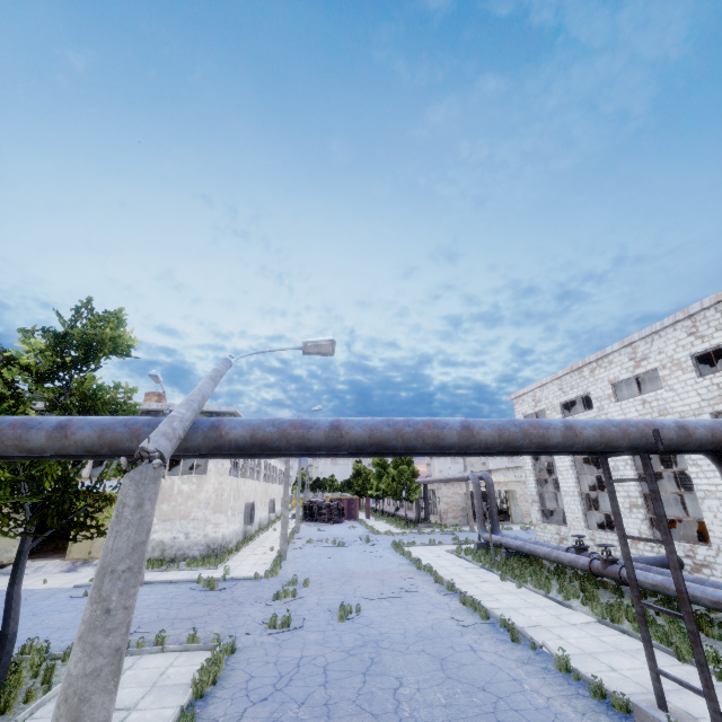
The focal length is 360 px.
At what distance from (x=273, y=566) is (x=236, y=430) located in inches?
675

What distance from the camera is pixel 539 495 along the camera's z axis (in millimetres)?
26234

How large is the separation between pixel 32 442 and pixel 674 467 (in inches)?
1537

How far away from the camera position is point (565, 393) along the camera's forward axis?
23.4 m

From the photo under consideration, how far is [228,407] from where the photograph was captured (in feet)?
87.1

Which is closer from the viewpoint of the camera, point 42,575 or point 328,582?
point 328,582

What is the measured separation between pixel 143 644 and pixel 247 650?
2992 mm

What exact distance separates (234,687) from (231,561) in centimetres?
1738

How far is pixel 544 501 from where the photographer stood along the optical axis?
26.6 m

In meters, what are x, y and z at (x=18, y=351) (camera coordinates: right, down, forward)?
(-9.07, -0.25, 9.56)

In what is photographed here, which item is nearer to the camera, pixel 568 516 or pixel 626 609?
pixel 626 609

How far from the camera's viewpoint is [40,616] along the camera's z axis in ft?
44.4

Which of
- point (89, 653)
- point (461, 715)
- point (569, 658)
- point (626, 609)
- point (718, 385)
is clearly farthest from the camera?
point (718, 385)

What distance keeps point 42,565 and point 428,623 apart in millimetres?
24160

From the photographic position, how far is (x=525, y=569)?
19047mm

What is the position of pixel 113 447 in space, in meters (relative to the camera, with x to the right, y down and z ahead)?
(-3.73, 1.30, 5.44)

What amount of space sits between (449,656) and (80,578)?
2072 centimetres

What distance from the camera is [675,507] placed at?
28.3m

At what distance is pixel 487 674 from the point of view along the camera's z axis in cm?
870

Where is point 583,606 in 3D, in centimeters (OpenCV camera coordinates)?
(831, 915, 1347)

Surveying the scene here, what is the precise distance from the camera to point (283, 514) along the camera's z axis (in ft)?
80.1

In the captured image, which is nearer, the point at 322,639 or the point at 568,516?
the point at 322,639

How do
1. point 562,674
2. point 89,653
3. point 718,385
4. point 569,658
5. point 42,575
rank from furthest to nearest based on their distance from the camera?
point 42,575 → point 718,385 → point 569,658 → point 562,674 → point 89,653
